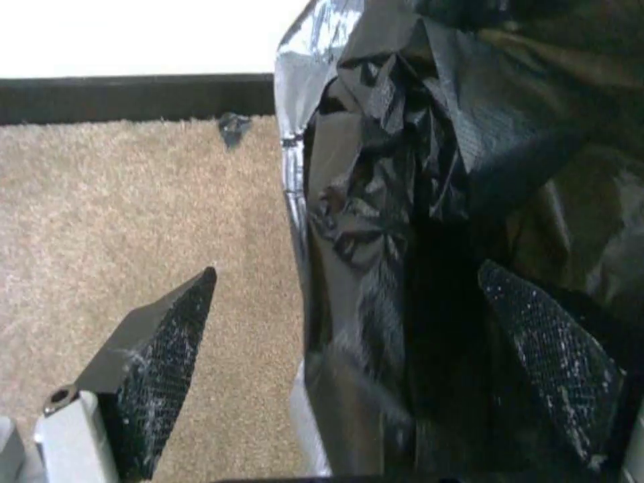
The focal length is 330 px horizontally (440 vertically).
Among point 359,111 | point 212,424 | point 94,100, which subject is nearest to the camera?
point 359,111

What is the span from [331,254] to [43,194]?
45.9cm

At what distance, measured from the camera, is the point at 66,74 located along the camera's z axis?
0.395m

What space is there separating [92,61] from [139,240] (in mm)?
171

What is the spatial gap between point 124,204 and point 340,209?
397 mm

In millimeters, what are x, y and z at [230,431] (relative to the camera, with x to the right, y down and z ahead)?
(-96, 147, 345)

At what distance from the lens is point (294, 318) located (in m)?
0.392

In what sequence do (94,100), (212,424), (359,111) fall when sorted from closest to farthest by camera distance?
(359,111) < (212,424) < (94,100)

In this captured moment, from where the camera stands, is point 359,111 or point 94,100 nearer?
point 359,111

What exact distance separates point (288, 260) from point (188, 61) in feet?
0.749

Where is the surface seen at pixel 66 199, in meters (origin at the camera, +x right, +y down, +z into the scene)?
(-0.316, -0.043, 0.402)

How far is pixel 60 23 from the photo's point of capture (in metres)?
0.352

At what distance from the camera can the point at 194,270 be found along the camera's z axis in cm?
39.4

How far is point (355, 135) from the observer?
110 millimetres

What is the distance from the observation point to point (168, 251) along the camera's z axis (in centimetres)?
39.8

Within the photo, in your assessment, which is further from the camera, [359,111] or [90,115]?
[90,115]

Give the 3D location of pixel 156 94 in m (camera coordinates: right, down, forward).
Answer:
(-0.219, -0.150, 0.432)

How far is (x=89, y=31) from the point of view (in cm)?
36.4

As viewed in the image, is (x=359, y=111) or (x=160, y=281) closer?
(x=359, y=111)

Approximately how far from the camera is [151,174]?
42.9 cm

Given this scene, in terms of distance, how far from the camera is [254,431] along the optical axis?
34.8cm

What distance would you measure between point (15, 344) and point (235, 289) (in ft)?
0.754

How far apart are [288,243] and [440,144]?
32.5 centimetres
